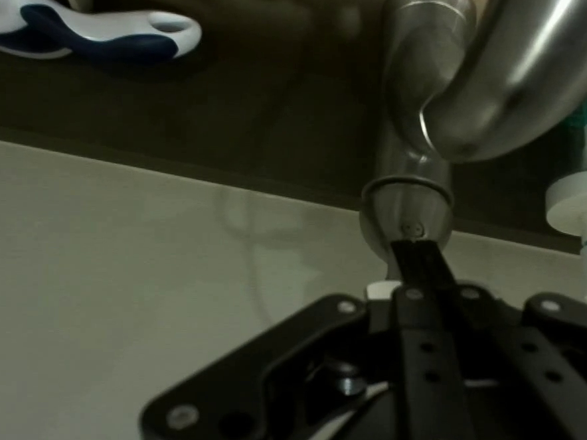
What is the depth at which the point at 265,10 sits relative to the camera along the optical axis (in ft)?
1.141

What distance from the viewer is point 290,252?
14.00 inches

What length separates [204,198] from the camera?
36.9 cm

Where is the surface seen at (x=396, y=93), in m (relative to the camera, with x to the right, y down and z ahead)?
(0.055, -0.067, 0.254)

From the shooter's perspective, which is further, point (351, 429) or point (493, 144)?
point (493, 144)

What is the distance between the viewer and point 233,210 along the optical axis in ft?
1.203

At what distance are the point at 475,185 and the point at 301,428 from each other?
29.7 centimetres

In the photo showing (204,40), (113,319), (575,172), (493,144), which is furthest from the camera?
(204,40)

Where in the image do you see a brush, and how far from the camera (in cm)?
[99,34], 32.3 cm

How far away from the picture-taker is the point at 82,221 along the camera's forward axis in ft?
1.188

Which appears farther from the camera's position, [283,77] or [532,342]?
[283,77]

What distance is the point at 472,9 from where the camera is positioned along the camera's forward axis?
0.302 meters

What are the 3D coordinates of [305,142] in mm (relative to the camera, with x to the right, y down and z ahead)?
(9, -59, 374)

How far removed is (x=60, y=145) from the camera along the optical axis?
37.8 cm

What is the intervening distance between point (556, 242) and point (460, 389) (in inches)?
12.55

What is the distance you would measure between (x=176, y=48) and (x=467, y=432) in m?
0.329

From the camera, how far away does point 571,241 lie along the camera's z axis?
35.0cm

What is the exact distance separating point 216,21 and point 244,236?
16.0 centimetres
